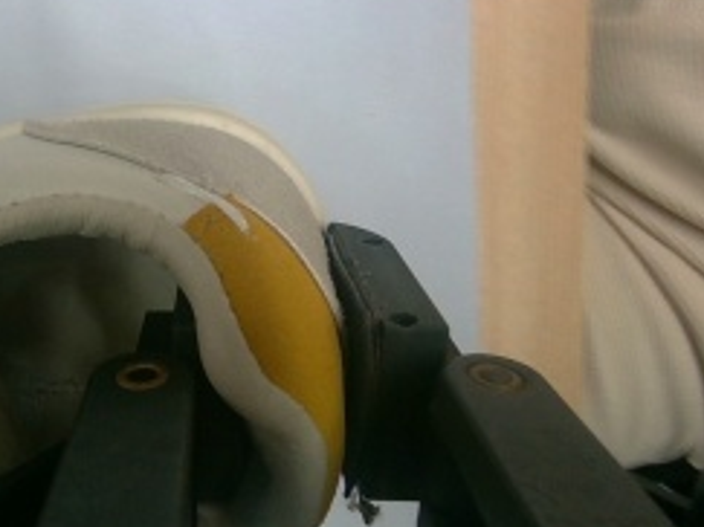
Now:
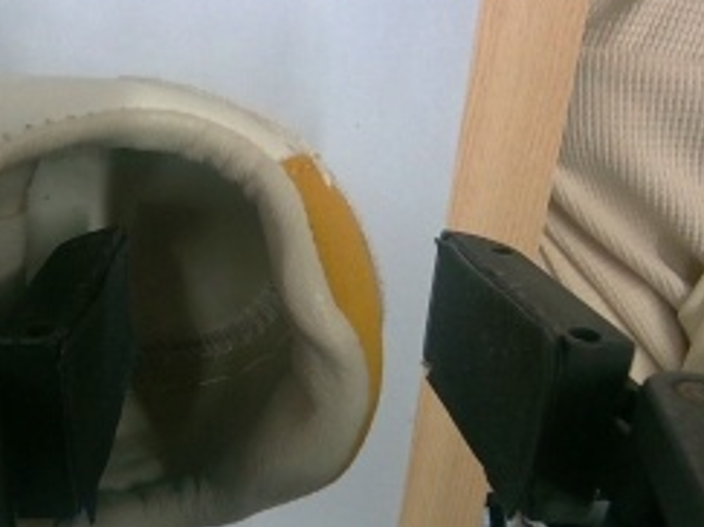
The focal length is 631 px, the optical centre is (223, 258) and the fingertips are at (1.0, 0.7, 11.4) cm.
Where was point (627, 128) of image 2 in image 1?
[670, 92]
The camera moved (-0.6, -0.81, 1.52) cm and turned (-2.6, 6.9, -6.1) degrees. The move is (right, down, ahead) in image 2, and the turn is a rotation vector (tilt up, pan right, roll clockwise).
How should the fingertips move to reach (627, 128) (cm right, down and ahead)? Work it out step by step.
In image 1: (670, 92)
Lens distortion: small
With the camera's turn undone = (670, 92) rotated by (2.6, -6.9, 6.1) degrees = (584, 116)
Disparity in x = 584 - 627 = -43 px
Pixels from centre = 584 - 223 = 361 px
Depth = (focal length · move right - pixels from centre · move ahead) / disparity = (631 · (-0.6) - 361 · 1.52) / (-43) = (-378.6 - 548.72) / (-43) = -927.32 / (-43) = 21.6 cm
Right of the camera ≈ 14.0 cm
Down from the camera ≈ -4.5 cm
From the fingertips = (right, down, depth) - fingertips = (14.0, -4.5, 21.6) - (1.0, 0.7, 11.4) = (13.0, -5.2, 10.2) cm
Would the fingertips close on that exact spot? no
